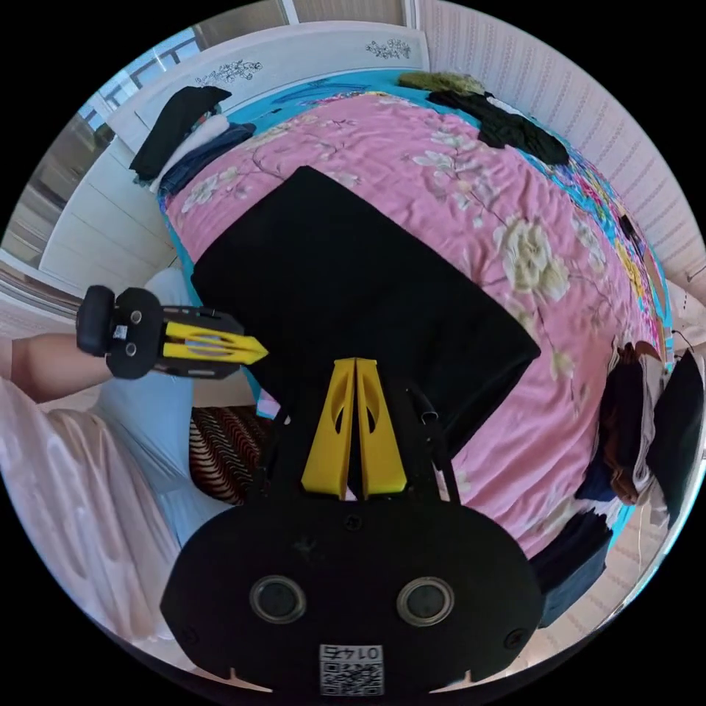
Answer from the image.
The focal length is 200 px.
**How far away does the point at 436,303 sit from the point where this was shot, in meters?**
Approximately 0.213 meters.

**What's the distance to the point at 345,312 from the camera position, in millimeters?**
Approximately 226 millimeters.

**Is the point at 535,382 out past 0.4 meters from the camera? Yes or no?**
No.

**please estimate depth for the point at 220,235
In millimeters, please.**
Approximately 258 millimeters.

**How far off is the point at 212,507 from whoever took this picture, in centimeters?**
Approximately 22.2 centimeters.

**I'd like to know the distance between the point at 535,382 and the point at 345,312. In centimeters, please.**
Approximately 25.1 centimeters.

